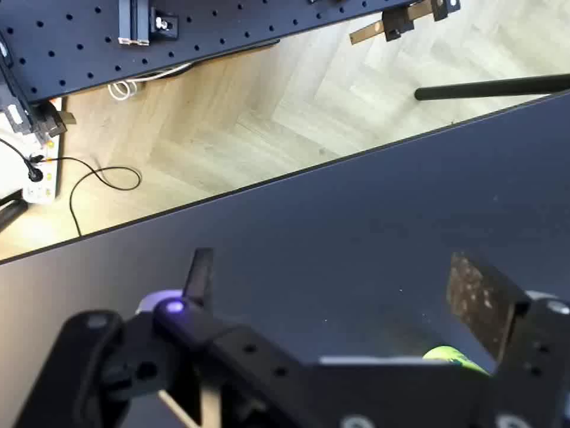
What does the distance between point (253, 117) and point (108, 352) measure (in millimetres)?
1310

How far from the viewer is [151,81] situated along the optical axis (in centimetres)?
124.3

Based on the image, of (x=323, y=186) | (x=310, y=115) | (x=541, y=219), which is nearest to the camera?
(x=323, y=186)

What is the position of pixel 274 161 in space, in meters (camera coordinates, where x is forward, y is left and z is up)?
(1.416, 0.035, 0.171)

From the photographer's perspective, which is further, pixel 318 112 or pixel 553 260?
pixel 318 112

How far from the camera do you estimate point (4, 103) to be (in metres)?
0.445

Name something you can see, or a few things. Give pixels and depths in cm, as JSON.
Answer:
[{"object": "perforated board", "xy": [49, 53], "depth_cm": 46.3}]

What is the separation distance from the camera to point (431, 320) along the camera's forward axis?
2.230 feet

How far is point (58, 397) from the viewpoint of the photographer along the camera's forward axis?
0.080 meters

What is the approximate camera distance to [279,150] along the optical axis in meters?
1.413

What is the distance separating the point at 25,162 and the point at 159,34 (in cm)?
91.4

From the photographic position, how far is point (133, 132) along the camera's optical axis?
1.260 meters

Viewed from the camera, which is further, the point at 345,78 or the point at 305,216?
the point at 345,78

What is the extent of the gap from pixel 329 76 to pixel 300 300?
3.240 ft

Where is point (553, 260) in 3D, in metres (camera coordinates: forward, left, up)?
(0.727, -0.425, -0.073)

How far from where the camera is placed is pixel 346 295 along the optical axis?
2.037 feet

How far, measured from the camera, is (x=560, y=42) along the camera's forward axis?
5.408 ft

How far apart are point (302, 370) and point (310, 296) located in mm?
526
